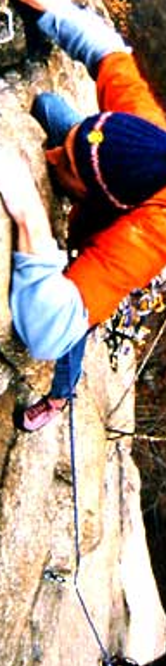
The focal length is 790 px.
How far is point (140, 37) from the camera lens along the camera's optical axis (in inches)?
824

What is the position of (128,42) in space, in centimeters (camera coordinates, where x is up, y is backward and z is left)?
(783, -2052, -122)

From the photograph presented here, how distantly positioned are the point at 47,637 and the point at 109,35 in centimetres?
337

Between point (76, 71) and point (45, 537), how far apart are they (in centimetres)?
249

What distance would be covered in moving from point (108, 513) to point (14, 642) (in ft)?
6.86

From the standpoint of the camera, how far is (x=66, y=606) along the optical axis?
5112mm

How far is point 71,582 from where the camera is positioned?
5108 mm

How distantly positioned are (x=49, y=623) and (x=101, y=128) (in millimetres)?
3151

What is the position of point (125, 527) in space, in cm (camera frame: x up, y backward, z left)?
(-162, -691, -36)

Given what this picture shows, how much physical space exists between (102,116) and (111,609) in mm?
4538

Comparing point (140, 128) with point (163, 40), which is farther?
point (163, 40)

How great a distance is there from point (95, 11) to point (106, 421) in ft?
9.13

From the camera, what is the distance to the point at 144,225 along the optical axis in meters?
2.84

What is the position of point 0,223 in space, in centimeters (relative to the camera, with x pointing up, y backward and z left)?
(40, -288, 30)

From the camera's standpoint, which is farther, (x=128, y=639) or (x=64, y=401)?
(x=128, y=639)

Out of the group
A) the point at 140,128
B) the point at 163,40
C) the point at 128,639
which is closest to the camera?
the point at 140,128

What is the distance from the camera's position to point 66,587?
508 centimetres

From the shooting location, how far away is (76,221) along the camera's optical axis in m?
3.41

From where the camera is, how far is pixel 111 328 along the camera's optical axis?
5.06 m

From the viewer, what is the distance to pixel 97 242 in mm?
2920

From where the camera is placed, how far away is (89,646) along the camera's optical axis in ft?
18.3

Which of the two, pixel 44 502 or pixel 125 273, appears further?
pixel 44 502

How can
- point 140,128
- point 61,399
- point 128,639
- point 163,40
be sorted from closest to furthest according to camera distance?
1. point 140,128
2. point 61,399
3. point 128,639
4. point 163,40
